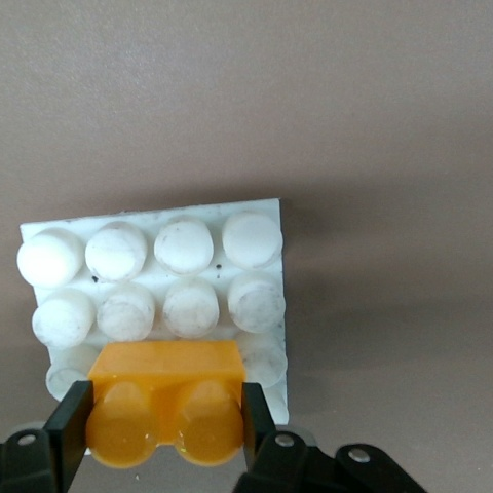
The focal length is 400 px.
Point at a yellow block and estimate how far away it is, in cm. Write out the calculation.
Position in the image: (164, 392)
Edge pixels: (95, 404), (239, 404)
Size in the image = 239 - 95 = 144 px
True size ≈ 5.1 cm
Distance = focal length × true size / size in the image = 400 × 5.1 / 144 = 14.2 cm
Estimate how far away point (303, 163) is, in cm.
19.3
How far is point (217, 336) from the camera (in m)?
0.208
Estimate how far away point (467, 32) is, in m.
0.177
